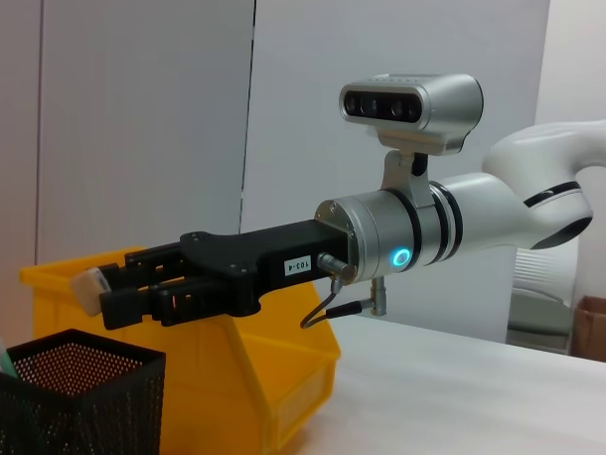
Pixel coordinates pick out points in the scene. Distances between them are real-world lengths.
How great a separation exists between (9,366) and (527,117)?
2.274 feet

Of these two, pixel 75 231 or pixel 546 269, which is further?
pixel 546 269

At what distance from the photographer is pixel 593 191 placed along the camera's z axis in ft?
9.198

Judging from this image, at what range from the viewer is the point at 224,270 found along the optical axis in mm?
344

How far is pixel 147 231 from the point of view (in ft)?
2.301

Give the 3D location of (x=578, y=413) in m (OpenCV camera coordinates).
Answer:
(0.261, 0.177, 0.581)

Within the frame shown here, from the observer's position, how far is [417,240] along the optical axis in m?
0.401

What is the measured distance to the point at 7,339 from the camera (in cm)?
53.1

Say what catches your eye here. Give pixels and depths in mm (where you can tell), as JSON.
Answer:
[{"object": "pen holder", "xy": [77, 385]}, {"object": "eraser", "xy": [87, 281], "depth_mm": 345}]

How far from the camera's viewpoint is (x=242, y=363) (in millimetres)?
391

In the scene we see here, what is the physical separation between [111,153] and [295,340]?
0.281 meters

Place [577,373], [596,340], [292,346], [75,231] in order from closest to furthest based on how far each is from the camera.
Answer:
[292,346] → [75,231] → [577,373] → [596,340]

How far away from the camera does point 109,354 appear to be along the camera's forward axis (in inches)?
13.96

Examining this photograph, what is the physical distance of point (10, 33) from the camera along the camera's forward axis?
1.634ft

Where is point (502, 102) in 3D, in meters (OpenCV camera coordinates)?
(0.262, -0.165, 0.806)

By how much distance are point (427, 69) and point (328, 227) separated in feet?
1.654

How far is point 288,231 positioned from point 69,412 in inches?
6.62

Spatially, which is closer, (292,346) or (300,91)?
(292,346)
